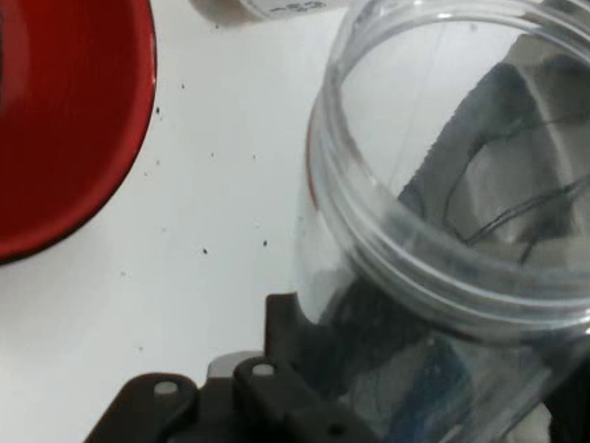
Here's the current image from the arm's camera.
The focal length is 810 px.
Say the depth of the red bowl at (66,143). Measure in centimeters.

~31.1 centimeters

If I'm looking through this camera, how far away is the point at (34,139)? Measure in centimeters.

~31.6 centimeters

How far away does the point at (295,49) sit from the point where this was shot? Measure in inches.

~18.1 inches

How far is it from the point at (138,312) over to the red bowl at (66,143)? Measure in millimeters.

~103 millimeters

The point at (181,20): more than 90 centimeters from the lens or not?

no

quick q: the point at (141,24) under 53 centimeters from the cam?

yes

